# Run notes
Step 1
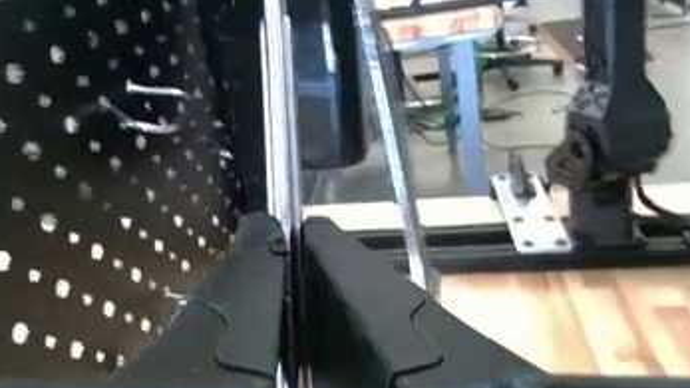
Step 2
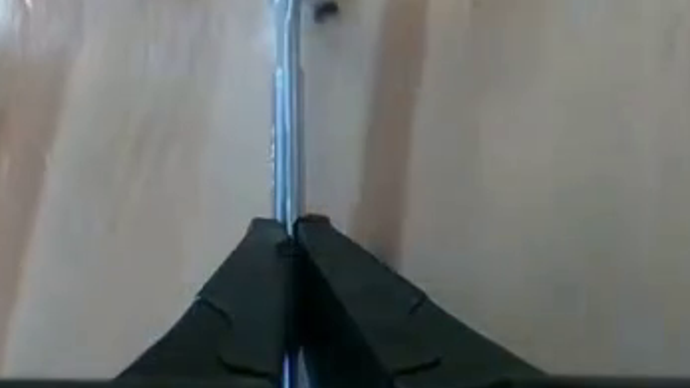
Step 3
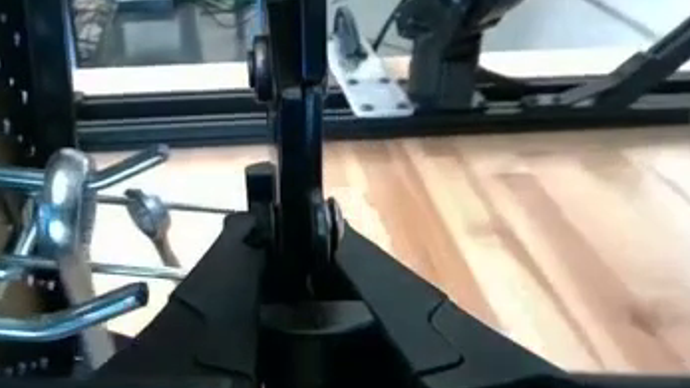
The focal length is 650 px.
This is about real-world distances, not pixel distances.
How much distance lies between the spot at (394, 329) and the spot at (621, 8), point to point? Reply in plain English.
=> From the spot at (394, 329) to the spot at (621, 8) it is 361.5 centimeters.
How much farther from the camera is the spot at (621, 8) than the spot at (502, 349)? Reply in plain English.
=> Seen from the camera, the spot at (621, 8) lies further off than the spot at (502, 349) by about 323.9 centimeters.
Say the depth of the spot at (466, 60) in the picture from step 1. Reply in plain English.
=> The spot at (466, 60) in the picture from step 1 appears at a camera distance of 199.9 centimeters.
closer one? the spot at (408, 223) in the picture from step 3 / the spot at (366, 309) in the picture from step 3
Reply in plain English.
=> Measured from the camera, the closer of the spot at (408, 223) in the picture from step 3 and the spot at (366, 309) in the picture from step 3 is the spot at (366, 309) in the picture from step 3.
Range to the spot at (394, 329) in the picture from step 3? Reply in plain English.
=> The image puts the spot at (394, 329) in the picture from step 3 at a depth of 7.0 centimeters.
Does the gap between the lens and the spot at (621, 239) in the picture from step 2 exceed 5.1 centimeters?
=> yep
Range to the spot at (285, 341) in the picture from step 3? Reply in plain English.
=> The camera sees the spot at (285, 341) in the picture from step 3 at a depth of 7.2 centimeters.
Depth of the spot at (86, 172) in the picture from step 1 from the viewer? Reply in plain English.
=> In camera coordinates, the spot at (86, 172) in the picture from step 1 has a depth of 22.7 centimeters.
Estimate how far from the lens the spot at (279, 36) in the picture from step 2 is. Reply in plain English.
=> The distance from the camera to the spot at (279, 36) in the picture from step 2 is 13.6 centimeters.
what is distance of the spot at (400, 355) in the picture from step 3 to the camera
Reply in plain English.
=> The spot at (400, 355) in the picture from step 3 is at a depth of 6.6 centimeters.
